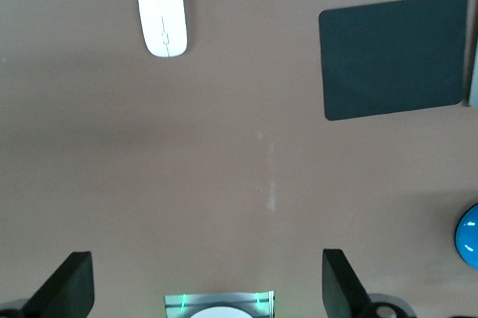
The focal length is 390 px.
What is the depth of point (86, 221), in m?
0.620
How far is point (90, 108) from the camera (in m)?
0.560
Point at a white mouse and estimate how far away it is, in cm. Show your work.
Pixel: (161, 0)
Edges: (140, 15), (183, 10)
Span in the image = sqrt((183 - 140)^2 + (15 - 10)^2) = 43 px
Real span: about 5.6 cm
Depth = focal length * real span / span in the image = 390 * 5.6 / 43 = 50.8 cm
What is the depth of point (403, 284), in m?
0.681
